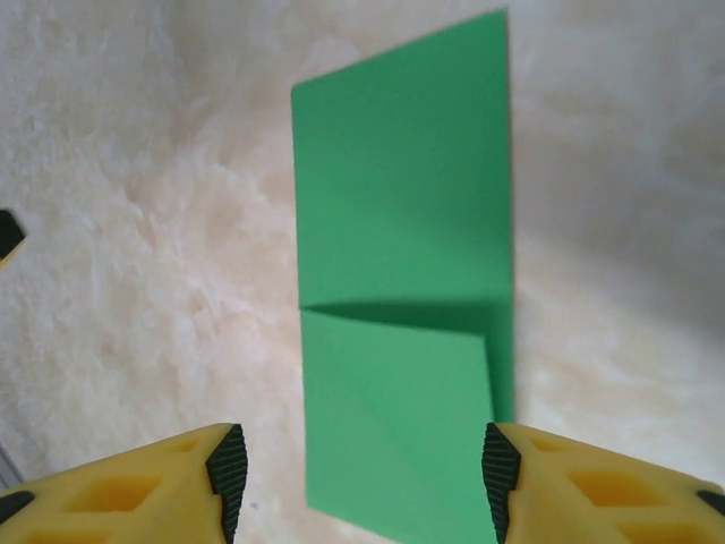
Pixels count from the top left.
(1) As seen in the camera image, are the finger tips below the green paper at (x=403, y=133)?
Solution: yep
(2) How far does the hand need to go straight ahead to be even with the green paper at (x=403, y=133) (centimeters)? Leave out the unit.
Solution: 10.3
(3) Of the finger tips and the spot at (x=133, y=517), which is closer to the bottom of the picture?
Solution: the spot at (x=133, y=517)
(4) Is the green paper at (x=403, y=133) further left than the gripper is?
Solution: nope
